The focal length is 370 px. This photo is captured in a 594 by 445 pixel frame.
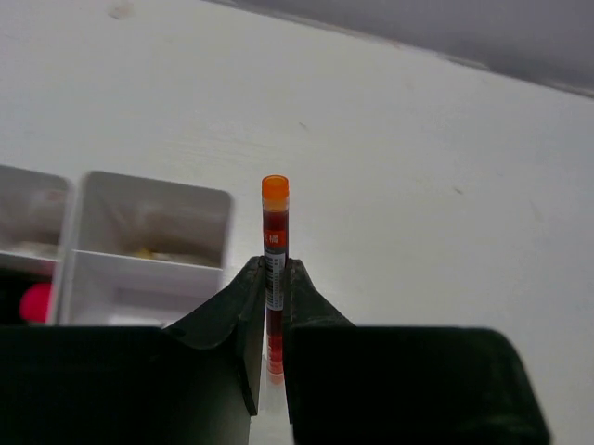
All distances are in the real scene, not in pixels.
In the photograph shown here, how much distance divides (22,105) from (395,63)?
0.46 metres

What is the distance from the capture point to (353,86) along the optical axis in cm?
47.4

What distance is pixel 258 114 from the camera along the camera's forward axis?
42.8cm

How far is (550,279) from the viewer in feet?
1.39

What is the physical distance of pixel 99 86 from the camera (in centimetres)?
40.1

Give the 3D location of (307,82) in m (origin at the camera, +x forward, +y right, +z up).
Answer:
(0.461, 0.022, 0.183)

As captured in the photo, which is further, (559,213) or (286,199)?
(559,213)

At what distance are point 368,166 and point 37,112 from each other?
1.194ft

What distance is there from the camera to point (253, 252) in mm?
365

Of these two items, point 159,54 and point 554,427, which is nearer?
point 554,427

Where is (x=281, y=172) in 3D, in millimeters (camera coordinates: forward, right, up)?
(405, -9, 59)

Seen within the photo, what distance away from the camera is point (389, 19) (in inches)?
20.25

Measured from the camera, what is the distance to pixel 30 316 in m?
0.25

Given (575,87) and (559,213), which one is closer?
(559,213)

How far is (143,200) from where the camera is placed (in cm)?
25.1

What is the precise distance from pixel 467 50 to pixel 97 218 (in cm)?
56.3

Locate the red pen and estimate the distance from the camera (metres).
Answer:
(276, 233), 0.133 metres

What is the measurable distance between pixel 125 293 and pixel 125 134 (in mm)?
171
